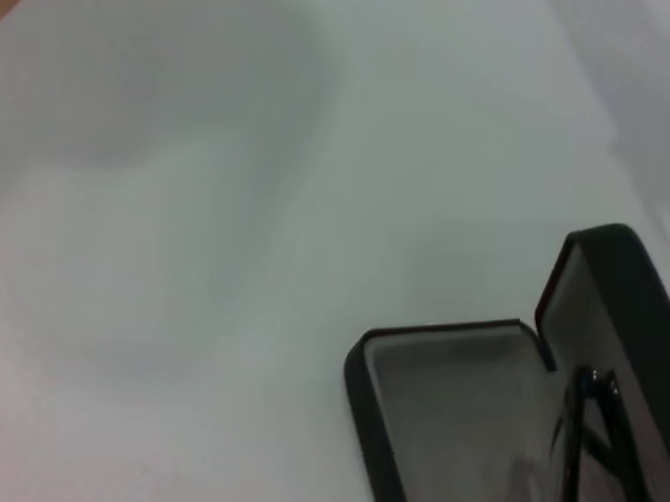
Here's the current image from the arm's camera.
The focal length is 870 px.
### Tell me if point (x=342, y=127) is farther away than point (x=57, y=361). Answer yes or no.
Yes

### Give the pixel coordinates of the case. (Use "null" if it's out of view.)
(x=451, y=391)

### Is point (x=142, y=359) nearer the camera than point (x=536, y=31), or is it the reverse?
Point (x=142, y=359)

